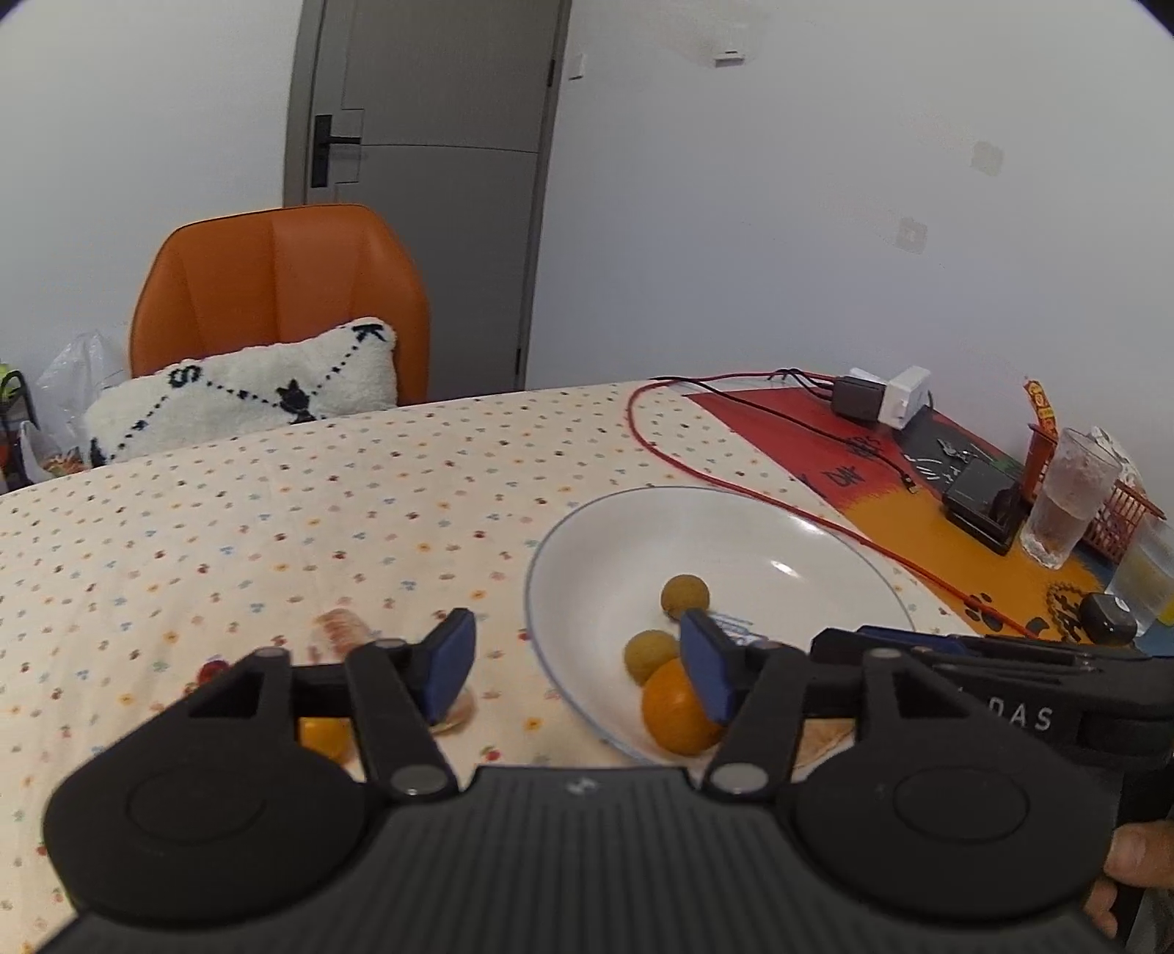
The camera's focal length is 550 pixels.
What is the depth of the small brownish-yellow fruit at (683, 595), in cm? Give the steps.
Physical size: about 2.6 cm
Edge pixels: (661, 604), (706, 587)
Size in the image = sqrt((706 - 661)^2 + (604 - 587)^2) = 48 px
Distance = focal length * physical size / size in the image = 550 * 2.6 / 48 = 29.8 cm
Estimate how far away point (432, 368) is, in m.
1.916
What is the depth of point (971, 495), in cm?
45.0
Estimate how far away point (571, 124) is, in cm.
151.2
